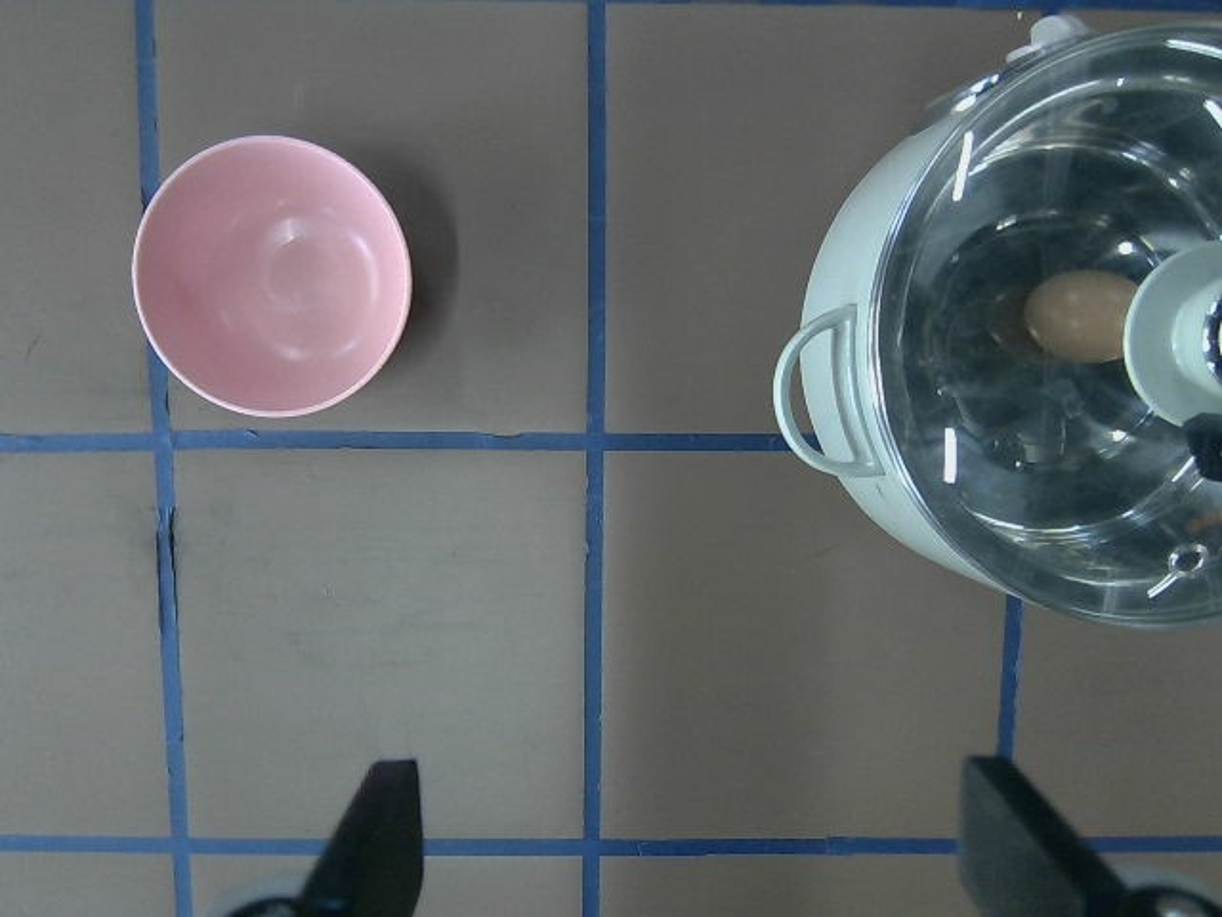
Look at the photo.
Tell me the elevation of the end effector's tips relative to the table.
339 millimeters
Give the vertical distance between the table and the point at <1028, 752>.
0 millimeters
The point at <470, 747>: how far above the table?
0 millimeters
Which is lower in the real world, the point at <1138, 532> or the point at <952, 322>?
the point at <952, 322>
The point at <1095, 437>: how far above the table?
50 millimeters
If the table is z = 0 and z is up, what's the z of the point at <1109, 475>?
55 millimeters
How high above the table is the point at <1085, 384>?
48 millimeters
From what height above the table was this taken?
493 millimeters
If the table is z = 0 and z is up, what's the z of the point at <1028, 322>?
54 millimeters
